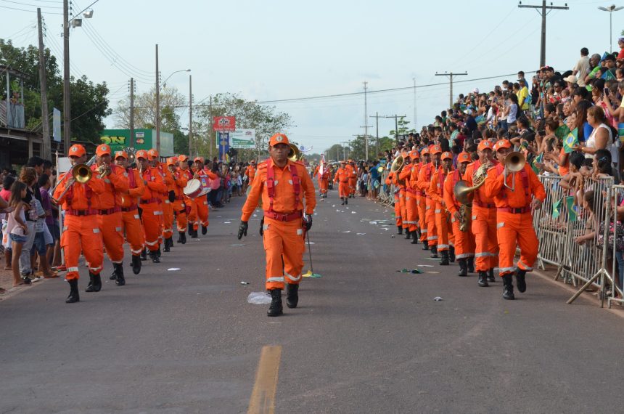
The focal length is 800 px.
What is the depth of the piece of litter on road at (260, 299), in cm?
1011.7
